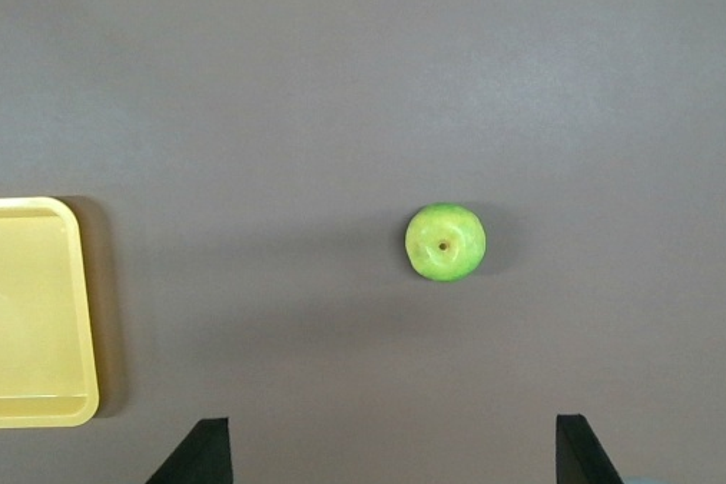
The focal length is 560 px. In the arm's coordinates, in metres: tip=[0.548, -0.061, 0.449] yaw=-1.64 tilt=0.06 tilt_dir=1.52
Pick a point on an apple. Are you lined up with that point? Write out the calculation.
Apple: at (444, 238)
Spot straight below the gripper: (438, 239)
Error right in the image ~ 0.006 m
Error up in the image ~ 0.001 m
Image right, in the arm's axes = (cos(yaw), sin(yaw)) = (cos(-1.64), sin(-1.64)) = (-0.069, -0.998)
Image up, in the arm's axes = (-sin(yaw), cos(yaw)) = (0.998, -0.069)
Move = error right * image right + error up * image up = 0.006 * (-0.069, -0.998) + 0.001 * (0.998, -0.069) = (0.001, -0.006) m
Target = tip + move = (0.548, -0.061) + (0.001, -0.006) = (0.549, -0.067) m
Length of the move = sqrt(0.001**2 + (-0.006)**2) = 0.006 m
Lined up (within 0.02 m)? 0.006 < 0.02, so yes
